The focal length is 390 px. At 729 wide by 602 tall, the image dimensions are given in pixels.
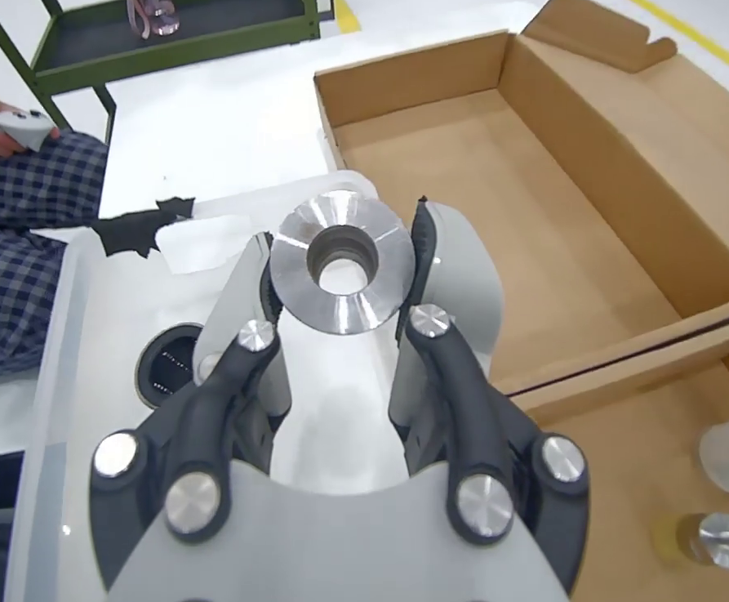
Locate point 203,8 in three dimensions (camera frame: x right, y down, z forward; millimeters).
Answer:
(-430, -756, 887)

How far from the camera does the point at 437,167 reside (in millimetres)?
367

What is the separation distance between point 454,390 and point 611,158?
312 millimetres

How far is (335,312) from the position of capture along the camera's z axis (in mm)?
106

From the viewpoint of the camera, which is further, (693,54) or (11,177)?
(693,54)

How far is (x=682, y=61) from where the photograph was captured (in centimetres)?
42.6

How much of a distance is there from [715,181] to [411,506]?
0.371m

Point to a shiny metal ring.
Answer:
(343, 261)

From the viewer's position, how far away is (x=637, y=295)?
29.6cm

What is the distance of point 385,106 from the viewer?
1.293 ft

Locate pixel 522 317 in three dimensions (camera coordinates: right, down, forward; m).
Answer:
(0.114, 0.013, 0.297)

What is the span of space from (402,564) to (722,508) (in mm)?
285

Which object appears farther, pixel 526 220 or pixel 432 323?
pixel 526 220

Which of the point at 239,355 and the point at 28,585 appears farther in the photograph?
the point at 28,585

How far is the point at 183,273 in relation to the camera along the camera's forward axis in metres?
0.290

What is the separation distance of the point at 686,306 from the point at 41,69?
1.165 metres

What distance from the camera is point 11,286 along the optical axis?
44.2cm

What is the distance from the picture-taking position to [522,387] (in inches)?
8.36
